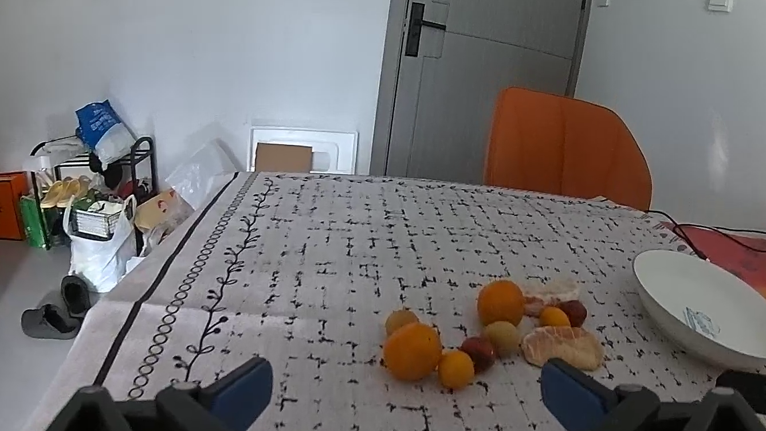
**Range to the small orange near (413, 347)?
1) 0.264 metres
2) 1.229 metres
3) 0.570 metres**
1

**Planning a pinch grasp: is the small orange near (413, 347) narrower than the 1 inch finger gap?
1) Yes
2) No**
2

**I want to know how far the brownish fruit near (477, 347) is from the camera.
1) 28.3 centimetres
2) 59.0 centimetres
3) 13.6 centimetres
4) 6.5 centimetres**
1

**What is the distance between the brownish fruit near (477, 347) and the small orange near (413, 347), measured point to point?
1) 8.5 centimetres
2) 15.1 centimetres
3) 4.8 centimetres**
3

